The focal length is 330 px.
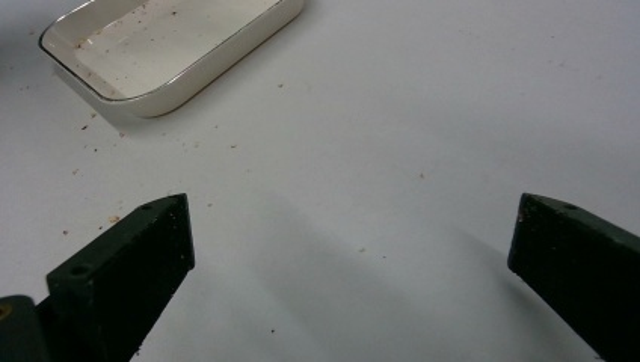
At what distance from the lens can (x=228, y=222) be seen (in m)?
0.133

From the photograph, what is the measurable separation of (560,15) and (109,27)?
297 mm

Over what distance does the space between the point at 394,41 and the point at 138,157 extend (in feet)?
0.488

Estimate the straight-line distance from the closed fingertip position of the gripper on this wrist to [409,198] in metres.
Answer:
0.028

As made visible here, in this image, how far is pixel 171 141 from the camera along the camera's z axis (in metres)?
0.167

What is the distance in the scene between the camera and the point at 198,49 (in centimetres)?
20.7

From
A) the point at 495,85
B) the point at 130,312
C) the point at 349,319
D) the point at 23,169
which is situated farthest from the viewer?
the point at 23,169

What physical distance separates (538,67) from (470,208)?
8.5 cm

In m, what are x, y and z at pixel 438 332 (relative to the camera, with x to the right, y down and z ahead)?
(0.035, 0.045, 0.097)

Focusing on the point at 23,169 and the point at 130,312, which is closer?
the point at 130,312

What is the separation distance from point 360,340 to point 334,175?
2.48 inches

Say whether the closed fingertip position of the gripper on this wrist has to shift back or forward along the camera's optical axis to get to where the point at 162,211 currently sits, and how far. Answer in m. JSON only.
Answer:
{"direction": "back", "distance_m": 0.035}

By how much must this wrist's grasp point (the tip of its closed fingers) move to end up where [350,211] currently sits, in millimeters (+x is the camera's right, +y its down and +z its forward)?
(3, 5, 13)

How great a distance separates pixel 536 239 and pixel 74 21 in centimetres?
31.0

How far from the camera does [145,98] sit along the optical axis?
0.162 meters

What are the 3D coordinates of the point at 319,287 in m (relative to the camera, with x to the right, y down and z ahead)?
(0.000, 0.036, 0.111)

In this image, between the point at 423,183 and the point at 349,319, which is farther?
the point at 423,183

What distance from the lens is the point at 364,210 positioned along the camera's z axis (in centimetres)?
12.5

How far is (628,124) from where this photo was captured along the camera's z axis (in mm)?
125

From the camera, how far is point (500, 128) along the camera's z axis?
0.135 m

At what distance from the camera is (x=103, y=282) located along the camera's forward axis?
58 mm

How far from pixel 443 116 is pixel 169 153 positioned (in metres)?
0.131

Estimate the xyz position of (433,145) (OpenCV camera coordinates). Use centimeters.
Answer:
(4.7, -1.5, 13.6)

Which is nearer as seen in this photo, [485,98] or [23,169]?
[485,98]

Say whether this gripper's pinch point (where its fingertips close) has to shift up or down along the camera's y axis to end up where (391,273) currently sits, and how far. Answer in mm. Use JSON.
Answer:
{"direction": "down", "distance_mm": 25}

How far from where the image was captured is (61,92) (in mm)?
213

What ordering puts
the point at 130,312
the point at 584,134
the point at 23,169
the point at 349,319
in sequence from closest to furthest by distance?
the point at 130,312 → the point at 349,319 → the point at 584,134 → the point at 23,169
